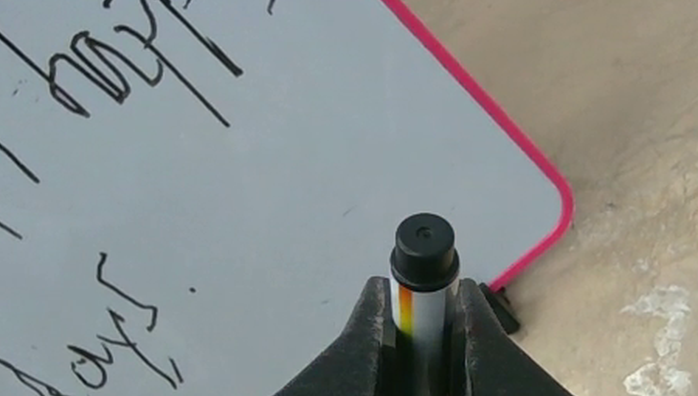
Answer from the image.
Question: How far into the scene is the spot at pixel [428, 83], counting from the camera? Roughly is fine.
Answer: 31 centimeters

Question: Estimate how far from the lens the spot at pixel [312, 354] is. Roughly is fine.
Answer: 37 centimeters

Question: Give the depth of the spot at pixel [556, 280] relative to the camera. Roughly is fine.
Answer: 35 centimeters

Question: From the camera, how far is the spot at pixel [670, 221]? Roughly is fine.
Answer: 32 centimeters

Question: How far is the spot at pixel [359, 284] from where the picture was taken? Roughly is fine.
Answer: 35 centimeters

